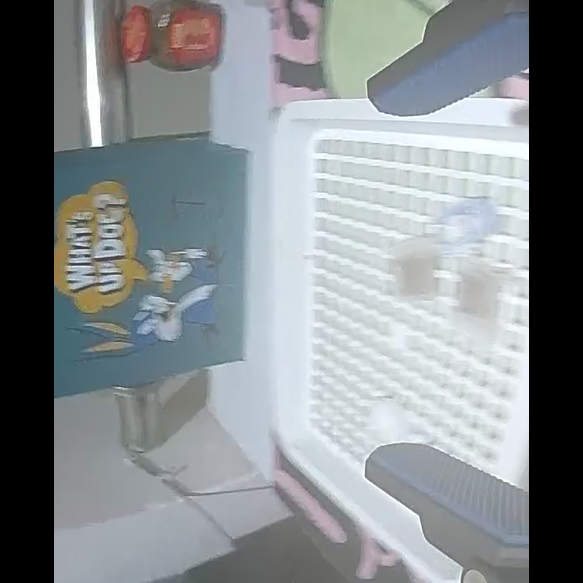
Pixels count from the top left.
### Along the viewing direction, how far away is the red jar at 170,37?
46.8 cm.

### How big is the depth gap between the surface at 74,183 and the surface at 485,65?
35.6 cm.

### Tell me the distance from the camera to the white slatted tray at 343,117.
32.0 cm.

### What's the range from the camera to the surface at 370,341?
37.9 cm.

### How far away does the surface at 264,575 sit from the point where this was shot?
59.2 cm.

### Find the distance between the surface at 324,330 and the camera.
42.5 cm.

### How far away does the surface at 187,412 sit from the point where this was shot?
78.2 cm.

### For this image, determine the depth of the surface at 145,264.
51.9 cm.

